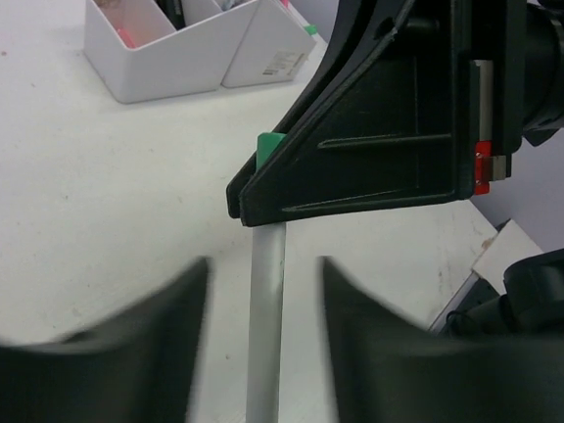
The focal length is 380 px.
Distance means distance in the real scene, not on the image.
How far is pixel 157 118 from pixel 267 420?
1.191 feet

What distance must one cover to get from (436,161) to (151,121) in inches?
14.17

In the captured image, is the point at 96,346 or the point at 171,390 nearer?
the point at 96,346

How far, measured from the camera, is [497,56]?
0.134 m

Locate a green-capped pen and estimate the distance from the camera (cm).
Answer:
(264, 347), 15.0 cm

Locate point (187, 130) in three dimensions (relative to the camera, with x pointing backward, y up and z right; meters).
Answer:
(-0.442, 0.093, -0.109)

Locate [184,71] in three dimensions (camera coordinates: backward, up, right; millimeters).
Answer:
(-437, 159, -111)

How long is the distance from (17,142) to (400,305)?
0.426 meters

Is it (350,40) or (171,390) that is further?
(350,40)

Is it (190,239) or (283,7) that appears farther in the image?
(283,7)

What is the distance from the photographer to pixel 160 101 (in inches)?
17.68

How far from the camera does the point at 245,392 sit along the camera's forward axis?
308 millimetres

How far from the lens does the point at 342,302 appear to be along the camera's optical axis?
3.91 inches

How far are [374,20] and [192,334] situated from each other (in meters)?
0.123

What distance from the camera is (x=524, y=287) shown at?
368 mm

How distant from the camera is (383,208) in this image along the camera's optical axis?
0.137 meters

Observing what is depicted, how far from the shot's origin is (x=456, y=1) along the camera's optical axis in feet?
0.417

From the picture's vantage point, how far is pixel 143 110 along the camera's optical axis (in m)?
0.430
